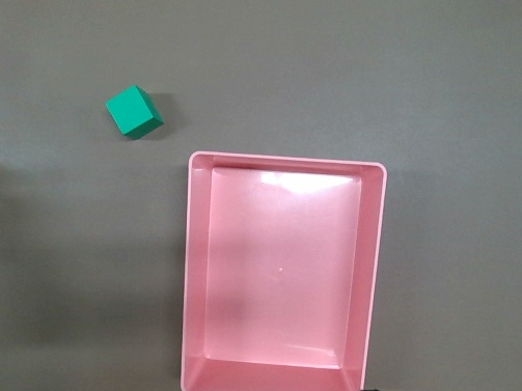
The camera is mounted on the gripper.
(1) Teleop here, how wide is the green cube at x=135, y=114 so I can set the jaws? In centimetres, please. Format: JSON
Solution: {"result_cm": 6}
